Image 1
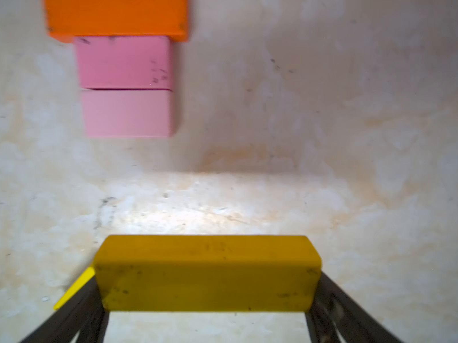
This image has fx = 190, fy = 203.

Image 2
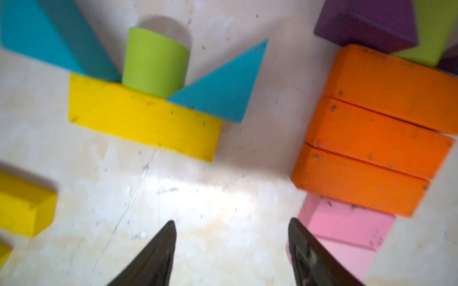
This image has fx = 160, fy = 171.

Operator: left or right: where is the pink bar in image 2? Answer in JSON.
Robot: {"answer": "right"}
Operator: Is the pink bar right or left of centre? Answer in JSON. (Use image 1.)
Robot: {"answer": "left"}
